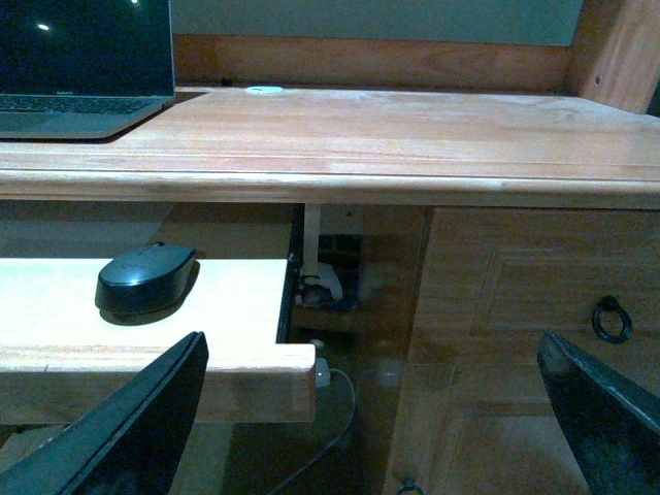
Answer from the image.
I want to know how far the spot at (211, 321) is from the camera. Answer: 11.3 inches
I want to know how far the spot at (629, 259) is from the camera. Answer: 15.0 inches
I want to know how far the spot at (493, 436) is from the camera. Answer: 21.1 inches
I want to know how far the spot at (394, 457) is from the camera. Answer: 21.7 inches
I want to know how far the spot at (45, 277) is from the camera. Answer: 12.9 inches
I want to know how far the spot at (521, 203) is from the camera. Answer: 13.3 inches
